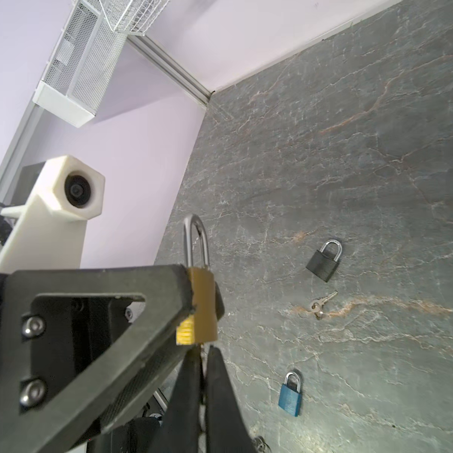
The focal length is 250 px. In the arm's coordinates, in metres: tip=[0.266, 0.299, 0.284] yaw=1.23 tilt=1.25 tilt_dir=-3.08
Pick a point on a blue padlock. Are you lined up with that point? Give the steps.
Blue padlock: pixel (290, 395)
Where the gripper would land if it went straight down: (197, 363)
Gap right in the picture ≈ -0.133 m (as if seen from straight overhead; perspective puts the point's pixel right of the landing spot)
Gap up in the picture ≈ -0.007 m
Picture right, in the arm's axes = (cos(yaw), sin(yaw)) = (cos(1.23), sin(1.23)) = (0.334, 0.942)
Picture up, in the arm's axes = (-sin(yaw), cos(yaw)) = (-0.942, 0.334)
Move = gap right * picture right + gap up * picture up = -0.133 * (0.334, 0.942) + (-0.007) * (-0.942, 0.334) = (-0.038, -0.128) m
Target = tip + move = (0.266, 0.299) + (-0.038, -0.128) = (0.228, 0.171) m
Distance to move = sqrt((-0.038)^2 + (-0.128)^2) = 0.134 m
Lined up (within 0.02 m)? 0.134 >= 0.02, so no
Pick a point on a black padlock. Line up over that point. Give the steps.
Black padlock: pixel (323, 261)
Where the gripper would land if it went straight down: (197, 363)
Gap right in the picture ≈ -0.047 m (as if seen from straight overhead; perspective puts the point's pixel right of the landing spot)
Gap up in the picture ≈ 0.130 m
Picture right, in the arm's axes = (cos(yaw), sin(yaw)) = (cos(1.23), sin(1.23)) = (0.334, 0.942)
Picture up, in the arm's axes = (-sin(yaw), cos(yaw)) = (-0.942, 0.334)
Move = gap right * picture right + gap up * picture up = -0.047 * (0.334, 0.942) + 0.130 * (-0.942, 0.334) = (-0.138, -0.001) m
Target = tip + move = (0.266, 0.299) + (-0.138, -0.001) = (0.128, 0.298) m
Distance to move = sqrt((-0.138)^2 + (-0.001)^2) = 0.138 m
Lined up to begin with (within 0.02 m)? 0.138 >= 0.02, so no
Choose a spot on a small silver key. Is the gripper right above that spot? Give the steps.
Small silver key: pixel (320, 307)
Where the gripper would land if it went straight down: (197, 363)
Gap right in the picture ≈ -0.070 m (as if seen from straight overhead; perspective puts the point's pixel right of the landing spot)
Gap up in the picture ≈ 0.081 m
Picture right, in the arm's axes = (cos(yaw), sin(yaw)) = (cos(1.23), sin(1.23)) = (0.334, 0.942)
Picture up, in the arm's axes = (-sin(yaw), cos(yaw)) = (-0.942, 0.334)
Move = gap right * picture right + gap up * picture up = -0.070 * (0.334, 0.942) + 0.081 * (-0.942, 0.334) = (-0.100, -0.039) m
Target = tip + move = (0.266, 0.299) + (-0.100, -0.039) = (0.166, 0.260) m
Distance to move = sqrt((-0.100)^2 + (-0.039)^2) = 0.107 m
Lined up (within 0.02 m)? 0.107 >= 0.02, so no
